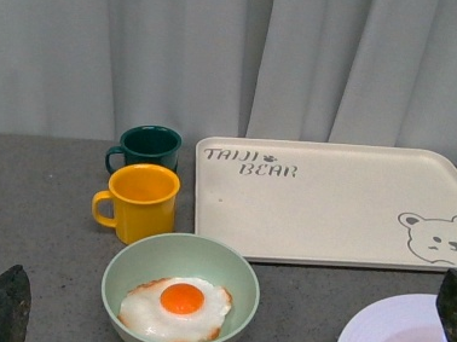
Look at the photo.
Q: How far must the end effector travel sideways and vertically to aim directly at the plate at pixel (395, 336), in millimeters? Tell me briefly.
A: Adjust 174mm to the right and 251mm down.
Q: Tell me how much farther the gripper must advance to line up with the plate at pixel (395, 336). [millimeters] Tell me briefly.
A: The plate at pixel (395, 336): 224mm.
